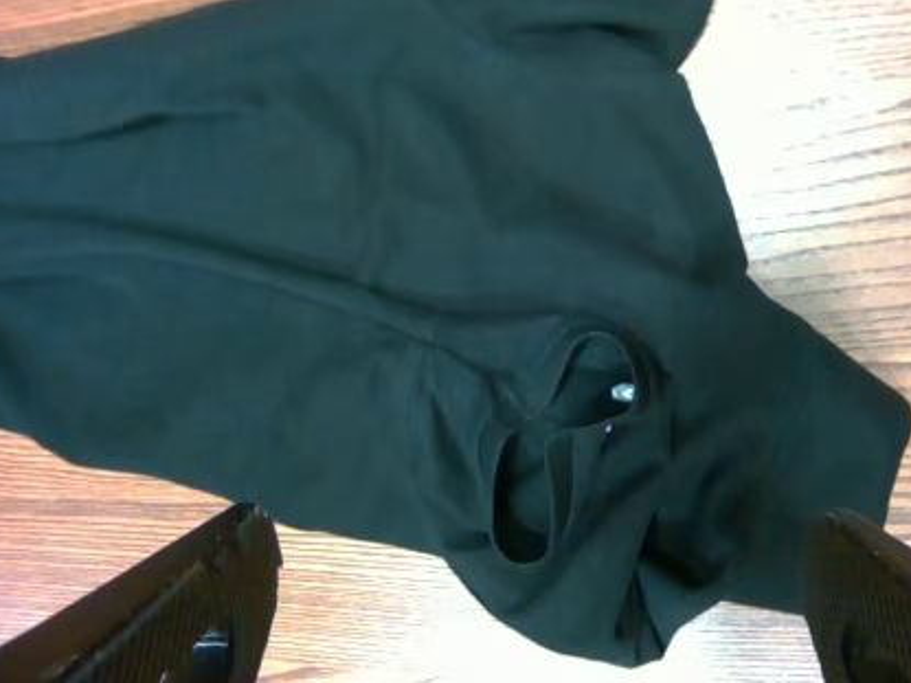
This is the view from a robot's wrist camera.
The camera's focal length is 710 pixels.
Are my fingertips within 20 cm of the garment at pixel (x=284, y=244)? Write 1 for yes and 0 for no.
0
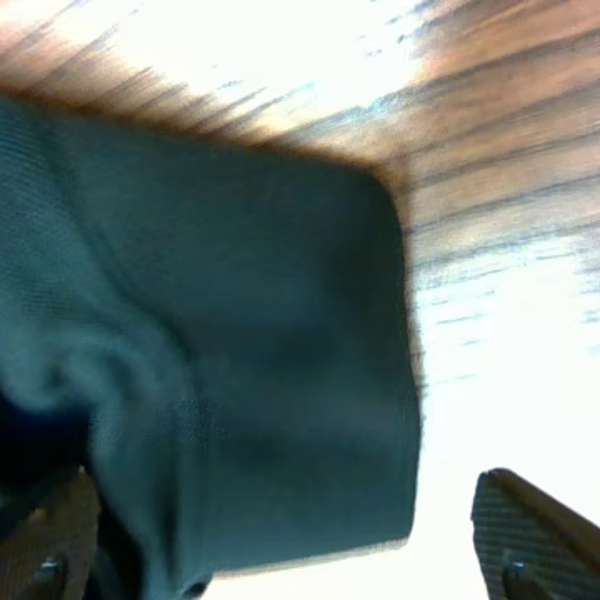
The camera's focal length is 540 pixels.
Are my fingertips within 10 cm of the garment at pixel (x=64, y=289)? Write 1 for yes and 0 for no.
1
